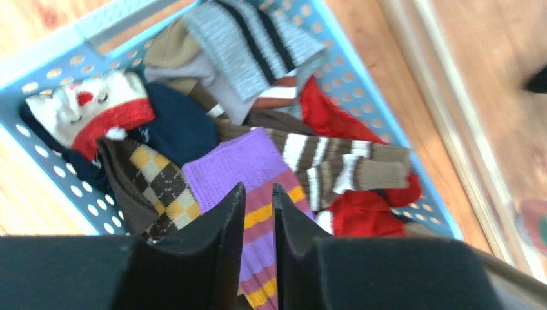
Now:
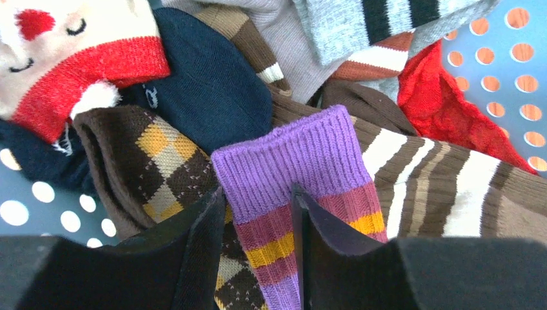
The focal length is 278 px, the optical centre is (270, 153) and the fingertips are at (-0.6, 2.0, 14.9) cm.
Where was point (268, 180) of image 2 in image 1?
[221, 179]
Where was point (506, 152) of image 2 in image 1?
[370, 135]
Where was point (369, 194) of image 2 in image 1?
[289, 177]
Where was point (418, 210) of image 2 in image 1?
[326, 182]
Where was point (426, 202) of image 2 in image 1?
[331, 176]
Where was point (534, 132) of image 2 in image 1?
[374, 119]
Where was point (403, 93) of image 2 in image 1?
[304, 112]
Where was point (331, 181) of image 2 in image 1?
[263, 173]
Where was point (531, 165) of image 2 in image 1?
[382, 140]
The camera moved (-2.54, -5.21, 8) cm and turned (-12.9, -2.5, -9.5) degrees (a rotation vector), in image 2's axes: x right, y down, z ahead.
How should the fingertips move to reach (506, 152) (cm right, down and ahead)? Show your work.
Match in image 1: (370, 135)
Lens distortion: small
Corrected for the turn = (370, 135) rotated by (12.9, 2.5, 9.5) degrees = (395, 89)
Disparity in x = 395 - 506 = -111 px
Pixels from centre = 395 - 270 = 125 px
Depth = (focal length × move right - pixels from centre × move ahead) / disparity = (278 × (-2.54) - 125 × 8) / (-111) = (-706.12 - 1000) / (-111) = -1706.12 / (-111) = 15.4 cm
Right of the camera = (x - centre x) × depth / focal length = (506 - 270) × 15.4 / 278 = 13.1 cm
Down from the camera = (y - centre y) × depth / focal length = (152 - 153) × 15.4 / 278 = -0.1 cm
Offset = (right, down, depth) - fingertips = (13.1, -0.1, 15.4) - (-0.6, 2.0, 14.9) = (13.7, -2.1, 0.5) cm
If I closed now, would that point be between the fingertips? no
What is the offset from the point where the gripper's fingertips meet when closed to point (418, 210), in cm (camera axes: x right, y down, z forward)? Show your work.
Match in image 1: (326, 182)
Lens distortion: small
Corrected for the turn = (326, 182) rotated by (12.9, 2.5, 9.5) degrees = (338, 129)
Disparity in y = 129 - 210 = -81 px
Pixels from centre = 129 - 153 = -24 px
Depth = (focal length × move down - pixels from centre × move ahead) / disparity = (278 × (-5.21) - (-24) × 8) / (-81) = (-1448.38 - (-192)) / (-81) = -1256.38 / (-81) = 15.5 cm
Right of the camera = (x - centre x) × depth / focal length = (418 - 270) × 15.5 / 278 = 8.3 cm
Down from the camera = (y - centre y) × depth / focal length = (210 - 153) × 15.5 / 278 = 3.2 cm
Offset = (right, down, depth) - fingertips = (8.3, 3.2, 15.5) - (-0.6, 2.0, 14.9) = (8.9, 1.2, 0.6) cm
If I closed now, would that point be between the fingertips? no
